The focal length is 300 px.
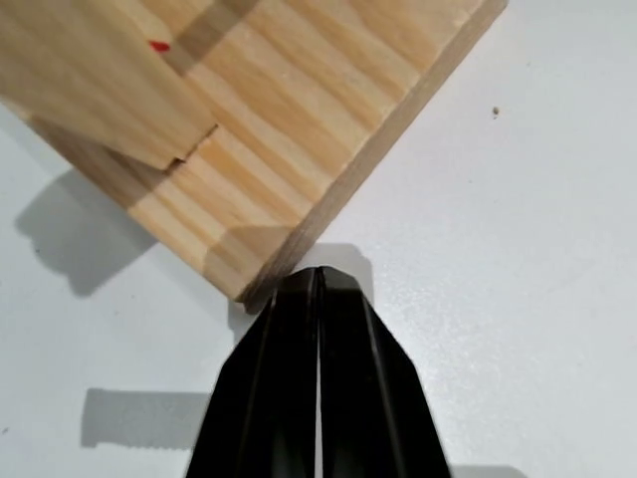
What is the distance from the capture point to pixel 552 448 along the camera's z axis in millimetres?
88

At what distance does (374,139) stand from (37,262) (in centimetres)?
12.7

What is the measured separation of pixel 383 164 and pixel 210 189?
0.197 feet

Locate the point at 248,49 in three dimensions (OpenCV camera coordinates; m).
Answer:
(-0.021, -0.063, 0.093)

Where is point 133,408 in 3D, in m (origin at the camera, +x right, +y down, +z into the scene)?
(-0.060, 0.050, 0.099)

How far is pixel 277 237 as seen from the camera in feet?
0.281

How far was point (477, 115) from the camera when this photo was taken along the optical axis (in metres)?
0.109

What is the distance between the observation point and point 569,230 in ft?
0.328

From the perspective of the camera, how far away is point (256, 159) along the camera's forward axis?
0.089 m

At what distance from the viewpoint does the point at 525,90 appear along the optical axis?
109 millimetres

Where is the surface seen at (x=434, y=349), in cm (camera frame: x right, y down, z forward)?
(3.7, 2.9, 9.7)

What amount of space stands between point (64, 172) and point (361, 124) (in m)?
0.115

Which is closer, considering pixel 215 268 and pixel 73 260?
pixel 215 268

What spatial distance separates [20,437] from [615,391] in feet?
0.631

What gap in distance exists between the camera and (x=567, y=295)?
3.81 inches

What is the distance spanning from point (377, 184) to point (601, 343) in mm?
86

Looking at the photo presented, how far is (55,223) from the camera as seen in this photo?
0.371 ft

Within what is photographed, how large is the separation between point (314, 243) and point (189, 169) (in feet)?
0.148

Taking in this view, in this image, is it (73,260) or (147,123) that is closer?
(147,123)

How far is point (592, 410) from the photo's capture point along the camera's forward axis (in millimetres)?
90

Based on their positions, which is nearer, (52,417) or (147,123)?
(147,123)
